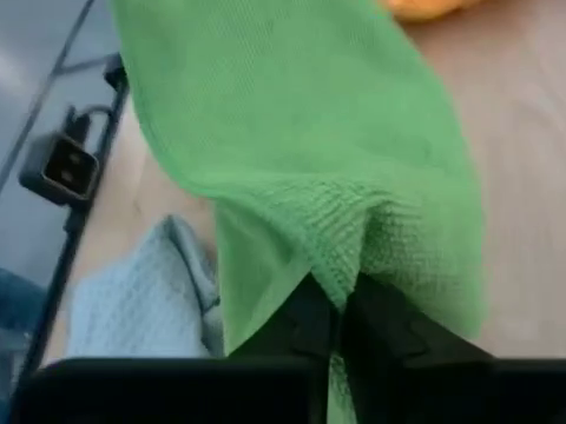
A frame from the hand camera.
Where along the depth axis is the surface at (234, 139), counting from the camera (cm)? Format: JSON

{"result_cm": 14.0}

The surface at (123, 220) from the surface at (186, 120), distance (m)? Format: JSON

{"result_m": 0.196}

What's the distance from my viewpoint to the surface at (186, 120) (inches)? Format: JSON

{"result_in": 5.6}

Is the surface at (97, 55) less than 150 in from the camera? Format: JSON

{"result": true}

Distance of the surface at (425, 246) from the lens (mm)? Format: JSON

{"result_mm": 103}

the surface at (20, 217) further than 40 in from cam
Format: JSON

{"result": true}

